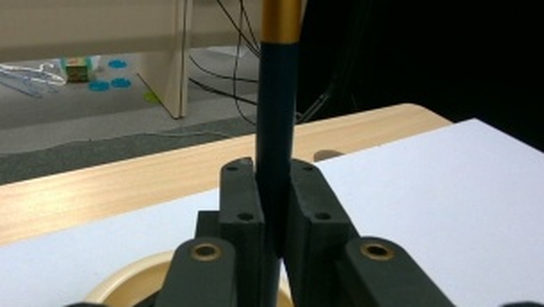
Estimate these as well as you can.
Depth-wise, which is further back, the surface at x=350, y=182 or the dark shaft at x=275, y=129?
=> The surface at x=350, y=182 is farther.
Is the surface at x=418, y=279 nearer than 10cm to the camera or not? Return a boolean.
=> True
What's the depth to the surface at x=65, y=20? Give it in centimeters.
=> It's about 131.2cm away.
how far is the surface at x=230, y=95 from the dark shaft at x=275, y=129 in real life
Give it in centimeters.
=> Estimated: 205.3cm.
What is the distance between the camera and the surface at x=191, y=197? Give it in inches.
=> 13.1in.
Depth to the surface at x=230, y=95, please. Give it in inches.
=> I'd estimate 83.1in.
